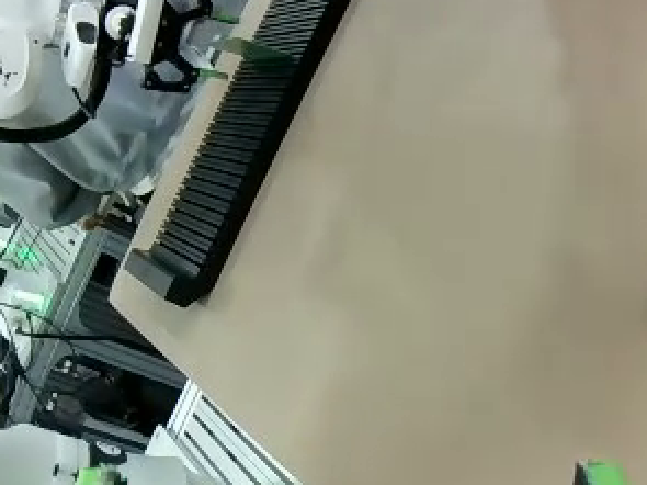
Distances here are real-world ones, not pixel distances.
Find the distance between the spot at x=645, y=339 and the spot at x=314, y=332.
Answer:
12.9in
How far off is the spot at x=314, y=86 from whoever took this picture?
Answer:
34.5in
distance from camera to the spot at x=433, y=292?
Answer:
22.8in
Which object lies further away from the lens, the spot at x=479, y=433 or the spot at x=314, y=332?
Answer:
The spot at x=314, y=332
